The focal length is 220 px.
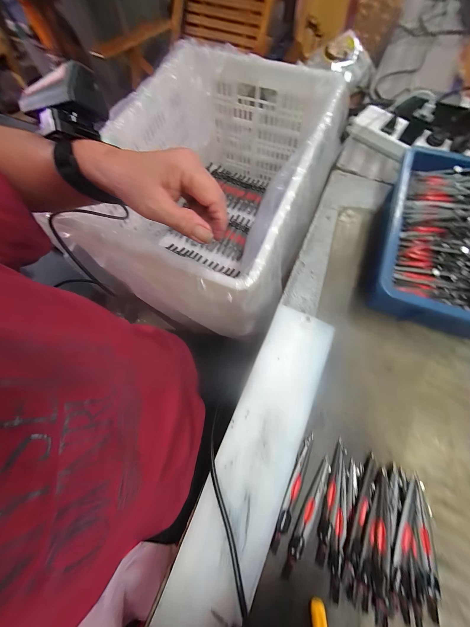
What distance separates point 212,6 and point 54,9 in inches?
55.15

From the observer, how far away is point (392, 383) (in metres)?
0.32

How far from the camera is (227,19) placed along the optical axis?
94.4 cm

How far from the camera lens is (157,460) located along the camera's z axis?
0.25 metres

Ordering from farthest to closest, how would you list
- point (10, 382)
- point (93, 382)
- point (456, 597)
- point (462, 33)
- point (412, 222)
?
point (462, 33) > point (412, 222) > point (456, 597) > point (93, 382) > point (10, 382)

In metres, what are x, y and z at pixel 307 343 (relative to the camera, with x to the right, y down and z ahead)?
(0.110, 0.045, 0.336)

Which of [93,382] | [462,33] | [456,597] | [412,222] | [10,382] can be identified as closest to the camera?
[10,382]

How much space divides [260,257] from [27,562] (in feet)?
1.02

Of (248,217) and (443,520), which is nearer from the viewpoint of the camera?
(443,520)

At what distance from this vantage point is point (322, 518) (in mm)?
266

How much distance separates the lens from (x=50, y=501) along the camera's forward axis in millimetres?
149

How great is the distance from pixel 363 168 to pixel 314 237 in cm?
19.5

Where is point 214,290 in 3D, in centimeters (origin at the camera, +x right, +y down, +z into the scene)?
(-2.6, -2.9, 28.2)

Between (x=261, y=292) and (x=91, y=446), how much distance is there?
0.25 metres

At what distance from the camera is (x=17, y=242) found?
0.22 metres

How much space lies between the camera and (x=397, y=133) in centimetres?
44.5

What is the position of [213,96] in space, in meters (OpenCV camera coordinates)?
(-0.049, -0.503, 0.518)

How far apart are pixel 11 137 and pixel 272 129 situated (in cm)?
51.9

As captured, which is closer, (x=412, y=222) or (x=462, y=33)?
(x=412, y=222)

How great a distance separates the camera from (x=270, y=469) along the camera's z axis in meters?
0.28

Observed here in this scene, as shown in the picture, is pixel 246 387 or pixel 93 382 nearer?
pixel 93 382

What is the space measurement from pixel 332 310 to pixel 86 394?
13.30 inches

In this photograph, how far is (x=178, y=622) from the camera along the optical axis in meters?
0.24
